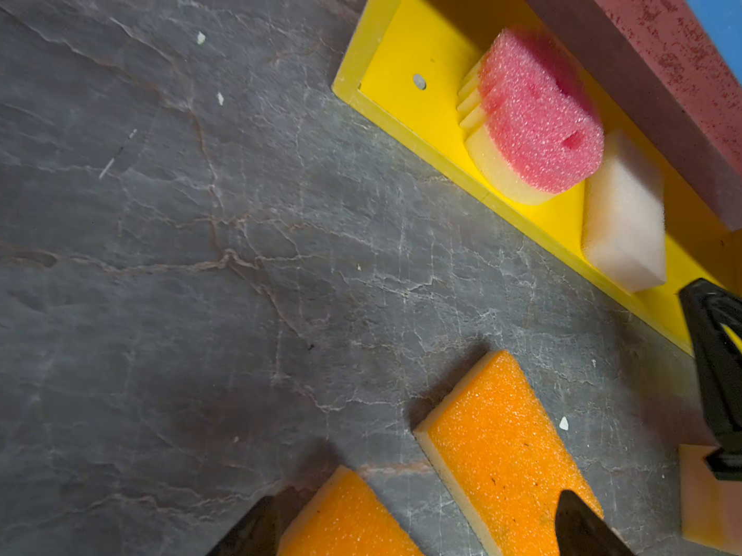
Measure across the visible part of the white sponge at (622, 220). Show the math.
Actual span ≈ 12.2 cm
Edges: (620, 130), (625, 289)
Apparent span = √((625 − 620)² + (289 − 130)²) = 159 px
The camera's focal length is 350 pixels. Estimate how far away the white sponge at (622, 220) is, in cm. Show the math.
Depth = focal length × actual span ÷ apparent span = 350 × 12.2 ÷ 159 = 26.9 cm
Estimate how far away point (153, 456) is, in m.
0.127
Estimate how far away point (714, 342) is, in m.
0.197
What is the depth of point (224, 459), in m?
0.138
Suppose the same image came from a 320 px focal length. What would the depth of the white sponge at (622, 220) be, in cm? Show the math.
Depth = focal length × actual span ÷ apparent span = 320 × 12.2 ÷ 159 = 24.6 cm
